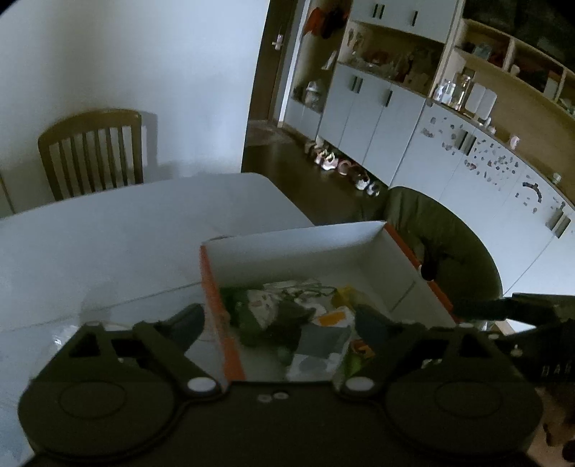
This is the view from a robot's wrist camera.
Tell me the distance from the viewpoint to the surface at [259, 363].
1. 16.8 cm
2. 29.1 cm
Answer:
2. 29.1 cm
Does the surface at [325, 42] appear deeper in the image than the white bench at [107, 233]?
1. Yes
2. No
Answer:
1. Yes
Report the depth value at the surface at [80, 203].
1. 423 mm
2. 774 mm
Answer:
1. 423 mm
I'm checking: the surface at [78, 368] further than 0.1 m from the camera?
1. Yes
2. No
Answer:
2. No
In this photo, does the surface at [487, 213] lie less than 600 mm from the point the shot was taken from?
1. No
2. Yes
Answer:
1. No
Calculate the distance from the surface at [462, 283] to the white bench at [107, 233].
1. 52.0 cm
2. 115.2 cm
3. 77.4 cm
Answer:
3. 77.4 cm
